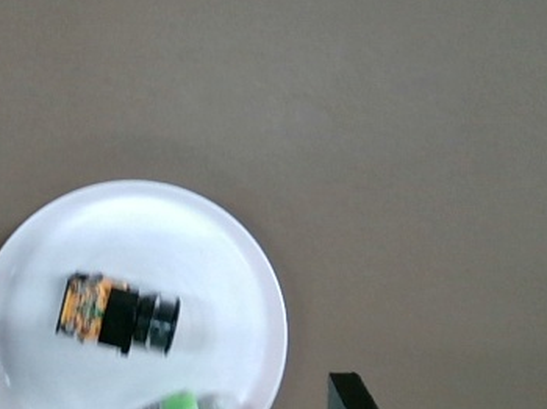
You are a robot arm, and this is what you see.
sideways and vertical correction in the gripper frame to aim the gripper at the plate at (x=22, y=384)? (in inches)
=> left 3.5, then down 3.7
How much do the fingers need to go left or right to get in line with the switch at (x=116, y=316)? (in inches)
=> left 1.1
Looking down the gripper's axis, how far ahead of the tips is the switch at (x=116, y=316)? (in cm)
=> 17.0
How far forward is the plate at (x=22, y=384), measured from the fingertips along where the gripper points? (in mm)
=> 189
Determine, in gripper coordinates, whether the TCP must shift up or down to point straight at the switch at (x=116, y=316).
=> down
